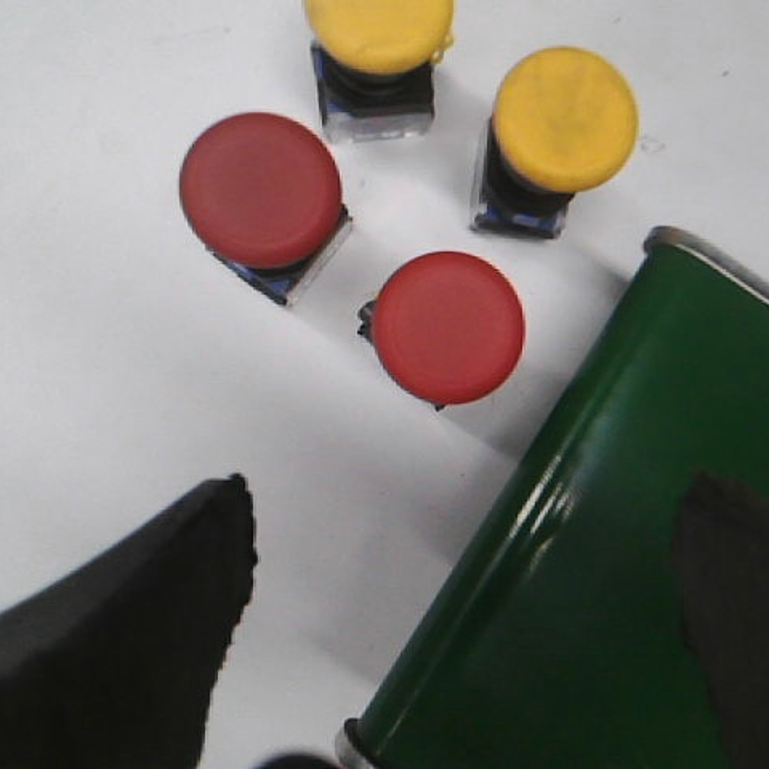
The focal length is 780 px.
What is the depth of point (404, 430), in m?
0.266
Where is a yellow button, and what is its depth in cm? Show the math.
Pixel: (564, 120)
Edge pixels: (514, 68), (616, 170)
Apparent size = √((616 − 514)² + (170 − 68)²) = 144 px
Physical size ≈ 3.7 cm
Distance from the camera = focal length × physical size / apparent size = 780 × 3.7 / 144 = 20.0 cm
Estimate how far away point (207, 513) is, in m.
0.104
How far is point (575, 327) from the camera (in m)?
0.277
